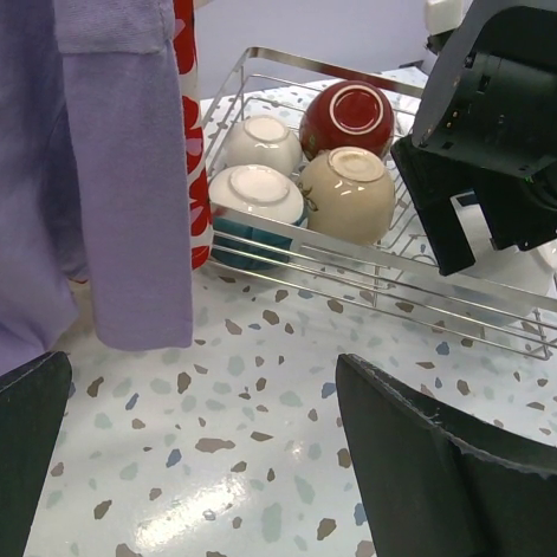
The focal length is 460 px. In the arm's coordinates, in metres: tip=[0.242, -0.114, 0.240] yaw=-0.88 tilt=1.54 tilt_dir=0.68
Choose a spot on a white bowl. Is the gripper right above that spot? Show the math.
White bowl: at (260, 141)
Going straight down, the gripper lands at: (178, 531)
Error right in the picture ~ 0.070 m
Error up in the picture ~ 0.390 m
Picture right, in the arm's axes = (cos(yaw), sin(yaw)) = (cos(-0.88), sin(-0.88)) = (0.637, -0.771)
Picture up, in the arm's axes = (-sin(yaw), cos(yaw)) = (0.771, 0.637)
Move = error right * picture right + error up * picture up = 0.070 * (0.637, -0.771) + 0.390 * (0.771, 0.637) = (0.345, 0.194) m
Goal = tip + move = (0.242, -0.114) + (0.345, 0.194) = (0.587, 0.080) m
Length of the move = sqrt(0.345**2 + 0.194**2) = 0.396 m
Lined up (within 0.02 m)? 0.396 >= 0.02, so no
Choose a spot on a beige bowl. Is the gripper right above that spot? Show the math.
Beige bowl: at (347, 188)
Going straight down, the gripper lands at: (178, 531)
Error right in the picture ~ 0.148 m
Error up in the picture ~ 0.292 m
Picture right, in the arm's axes = (cos(yaw), sin(yaw)) = (cos(-0.88), sin(-0.88)) = (0.637, -0.771)
Picture up, in the arm's axes = (-sin(yaw), cos(yaw)) = (0.771, 0.637)
Move = error right * picture right + error up * picture up = 0.148 * (0.637, -0.771) + 0.292 * (0.771, 0.637) = (0.319, 0.072) m
Goal = tip + move = (0.242, -0.114) + (0.319, 0.072) = (0.561, -0.042) m
Length of the move = sqrt(0.319**2 + 0.072**2) = 0.327 m
Lined up (within 0.02 m)? 0.327 >= 0.02, so no
